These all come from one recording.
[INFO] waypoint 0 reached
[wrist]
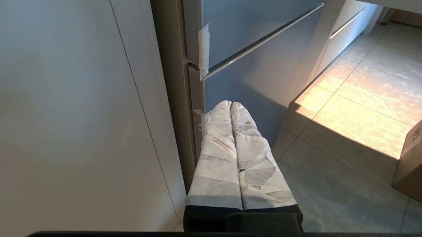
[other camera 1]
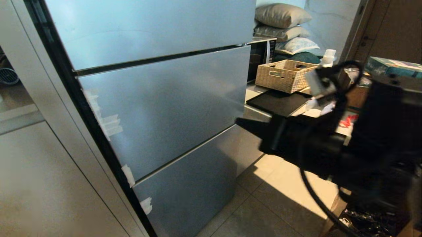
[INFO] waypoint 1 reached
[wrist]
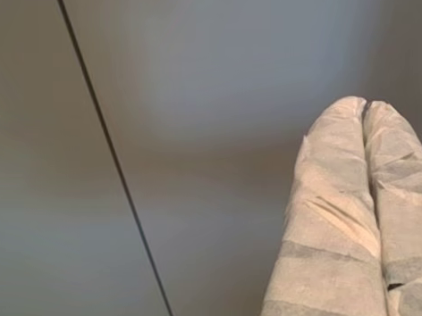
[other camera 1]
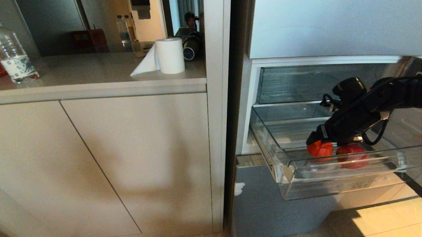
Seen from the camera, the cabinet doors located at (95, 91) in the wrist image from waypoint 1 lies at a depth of 0.6 m.
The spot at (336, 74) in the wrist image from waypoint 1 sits 0.6 m from the camera.
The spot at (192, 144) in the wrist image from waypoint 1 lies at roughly 0.6 m from the camera.
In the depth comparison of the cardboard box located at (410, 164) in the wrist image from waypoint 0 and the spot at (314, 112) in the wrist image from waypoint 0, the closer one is the cardboard box located at (410, 164) in the wrist image from waypoint 0.
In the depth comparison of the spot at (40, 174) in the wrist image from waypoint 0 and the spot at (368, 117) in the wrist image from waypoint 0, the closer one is the spot at (40, 174) in the wrist image from waypoint 0.
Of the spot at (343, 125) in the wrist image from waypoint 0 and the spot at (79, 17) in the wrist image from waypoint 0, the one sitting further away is the spot at (343, 125) in the wrist image from waypoint 0.
